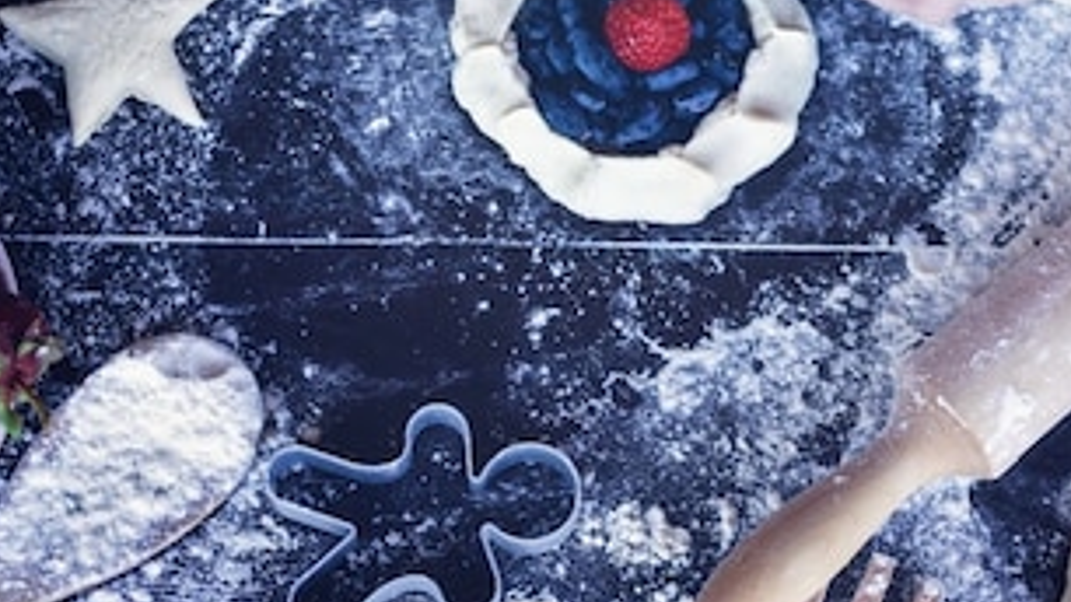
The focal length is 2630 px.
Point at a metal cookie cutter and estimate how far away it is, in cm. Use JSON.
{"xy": [418, 523], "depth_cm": 82.5}
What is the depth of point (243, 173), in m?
0.85
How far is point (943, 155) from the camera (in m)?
0.85
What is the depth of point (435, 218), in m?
0.85
